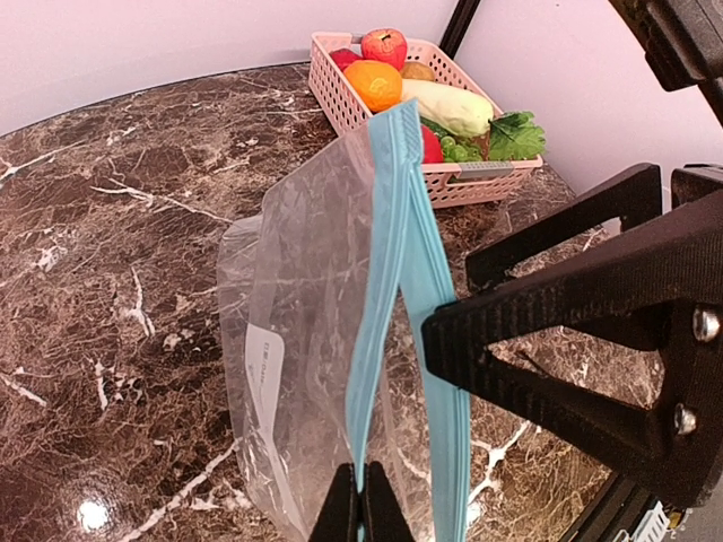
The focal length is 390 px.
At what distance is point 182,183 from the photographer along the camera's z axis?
0.37 metres

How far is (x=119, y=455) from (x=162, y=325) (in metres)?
0.11

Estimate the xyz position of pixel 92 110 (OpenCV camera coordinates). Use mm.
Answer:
(-346, -216, 405)

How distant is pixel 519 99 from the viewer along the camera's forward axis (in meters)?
0.65

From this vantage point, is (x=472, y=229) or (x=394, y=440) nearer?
(x=394, y=440)

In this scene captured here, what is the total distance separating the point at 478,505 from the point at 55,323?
38.8cm

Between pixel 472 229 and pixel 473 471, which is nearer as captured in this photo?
pixel 473 471

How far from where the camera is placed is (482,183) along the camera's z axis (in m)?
0.42

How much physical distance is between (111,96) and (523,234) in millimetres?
568

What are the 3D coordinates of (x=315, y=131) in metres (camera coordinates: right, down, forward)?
(-0.046, -0.179, 0.469)

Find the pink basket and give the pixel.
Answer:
(480, 181)

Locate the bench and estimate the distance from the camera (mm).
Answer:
(113, 226), 327 mm

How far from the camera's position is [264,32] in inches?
20.03

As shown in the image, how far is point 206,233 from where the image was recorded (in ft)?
1.15

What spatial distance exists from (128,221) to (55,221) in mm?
84

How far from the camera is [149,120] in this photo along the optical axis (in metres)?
0.41

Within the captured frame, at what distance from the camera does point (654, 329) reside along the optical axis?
0.11 metres

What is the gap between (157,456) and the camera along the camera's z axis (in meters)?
0.24

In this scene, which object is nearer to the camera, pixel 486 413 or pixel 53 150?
pixel 486 413
